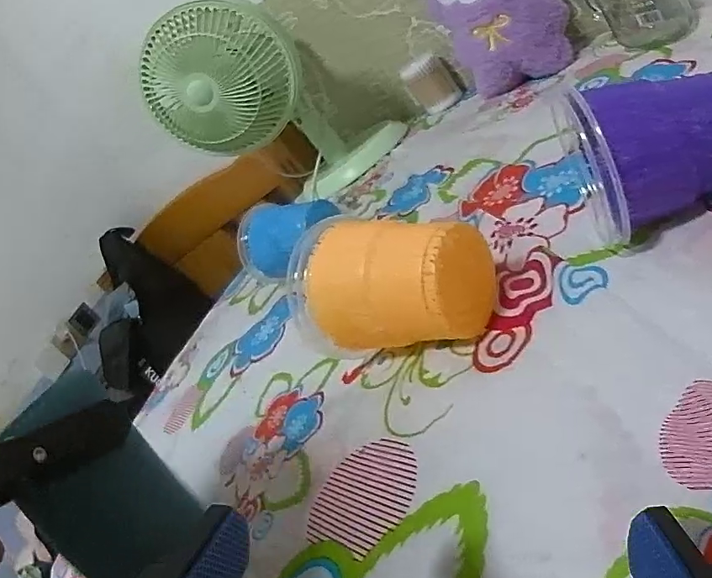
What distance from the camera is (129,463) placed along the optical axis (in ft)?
0.591

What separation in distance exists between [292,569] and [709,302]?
201mm

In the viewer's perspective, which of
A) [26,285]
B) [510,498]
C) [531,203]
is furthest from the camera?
[26,285]

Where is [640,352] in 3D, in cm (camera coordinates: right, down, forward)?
(9.9, 2.0, 16.1)

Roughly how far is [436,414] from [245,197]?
0.804 meters

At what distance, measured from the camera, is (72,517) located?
0.160 meters

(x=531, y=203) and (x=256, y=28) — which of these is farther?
(x=256, y=28)

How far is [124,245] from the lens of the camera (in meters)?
1.158

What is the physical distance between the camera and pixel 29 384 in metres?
1.278

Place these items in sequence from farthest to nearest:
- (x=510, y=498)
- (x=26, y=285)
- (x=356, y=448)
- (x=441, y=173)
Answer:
(x=26, y=285) → (x=441, y=173) → (x=356, y=448) → (x=510, y=498)

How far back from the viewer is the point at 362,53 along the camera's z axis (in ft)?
2.273

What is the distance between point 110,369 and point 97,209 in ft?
1.362

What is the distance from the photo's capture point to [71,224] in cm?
134.8

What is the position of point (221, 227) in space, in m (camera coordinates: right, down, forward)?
(-0.281, -0.133, 1.051)

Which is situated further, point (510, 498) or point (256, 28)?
point (256, 28)

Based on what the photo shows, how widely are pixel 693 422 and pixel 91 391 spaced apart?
0.228 meters

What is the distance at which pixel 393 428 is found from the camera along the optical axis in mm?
225

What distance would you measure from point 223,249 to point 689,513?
1.070 meters

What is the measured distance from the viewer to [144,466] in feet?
0.608

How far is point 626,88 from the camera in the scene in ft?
0.595

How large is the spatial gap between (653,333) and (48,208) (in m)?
1.587

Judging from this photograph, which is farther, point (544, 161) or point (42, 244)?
point (42, 244)

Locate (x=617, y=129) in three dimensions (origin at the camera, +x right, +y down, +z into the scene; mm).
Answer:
(95, -64, 172)
